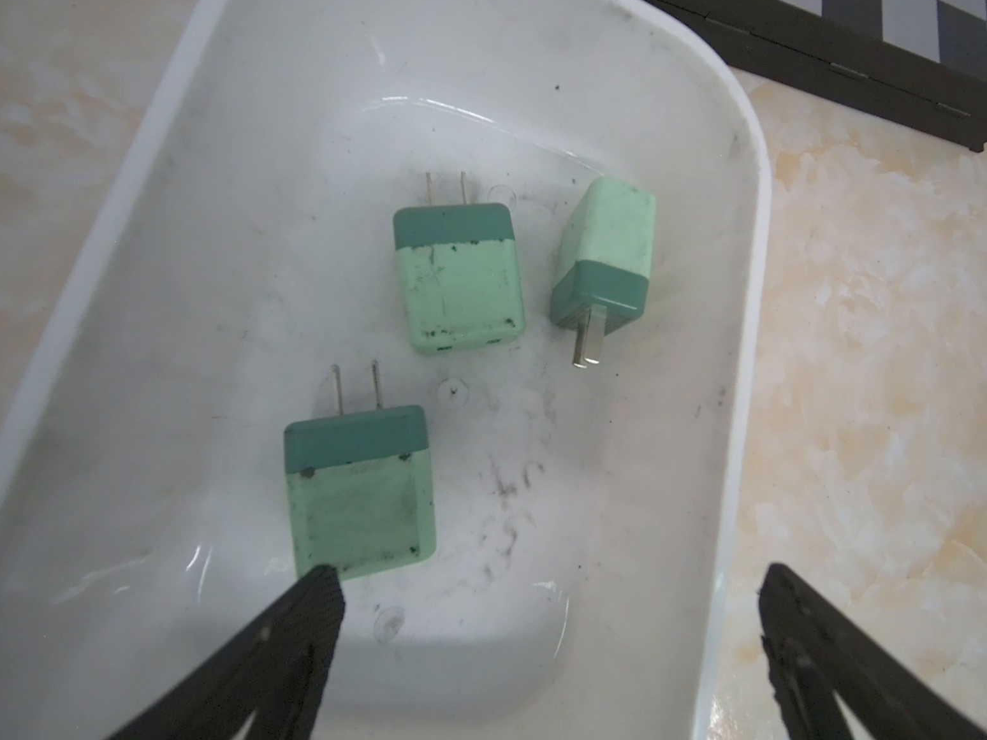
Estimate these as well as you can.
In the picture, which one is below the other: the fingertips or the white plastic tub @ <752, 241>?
the fingertips
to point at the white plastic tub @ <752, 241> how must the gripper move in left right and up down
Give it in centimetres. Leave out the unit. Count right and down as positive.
[6.1, -5.7]
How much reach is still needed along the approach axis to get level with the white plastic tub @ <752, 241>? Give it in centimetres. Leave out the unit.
7.0
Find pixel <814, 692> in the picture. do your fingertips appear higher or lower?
higher
